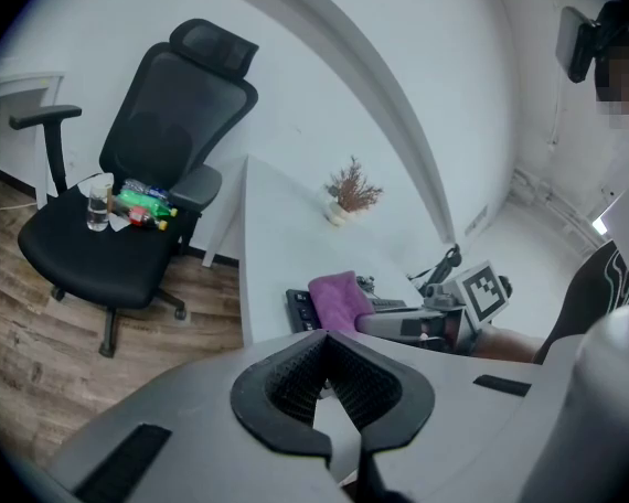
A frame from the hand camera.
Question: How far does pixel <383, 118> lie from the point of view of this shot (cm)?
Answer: 78.4cm

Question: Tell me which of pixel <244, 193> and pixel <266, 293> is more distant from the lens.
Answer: Pixel <244, 193>

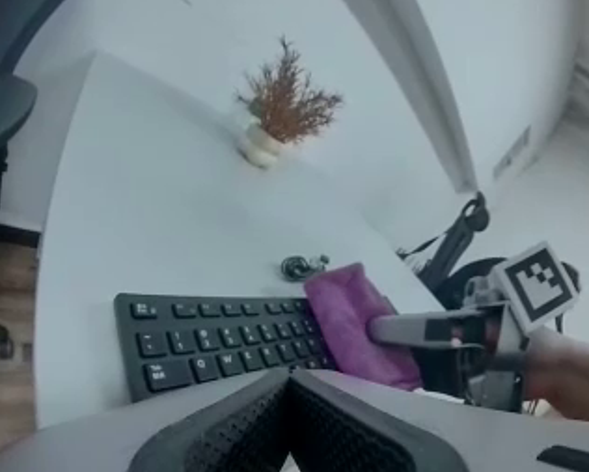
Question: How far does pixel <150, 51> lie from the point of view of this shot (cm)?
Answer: 65.3cm

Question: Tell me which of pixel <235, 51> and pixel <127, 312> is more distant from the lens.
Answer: Pixel <235, 51>

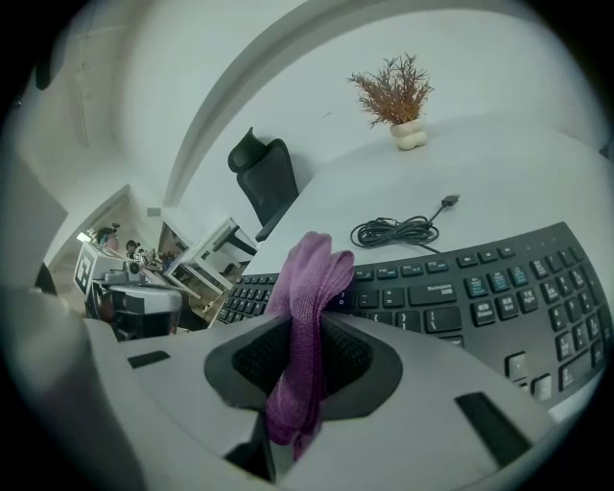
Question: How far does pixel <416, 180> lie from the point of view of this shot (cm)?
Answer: 21.0cm

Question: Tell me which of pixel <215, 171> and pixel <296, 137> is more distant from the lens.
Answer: Pixel <215, 171>

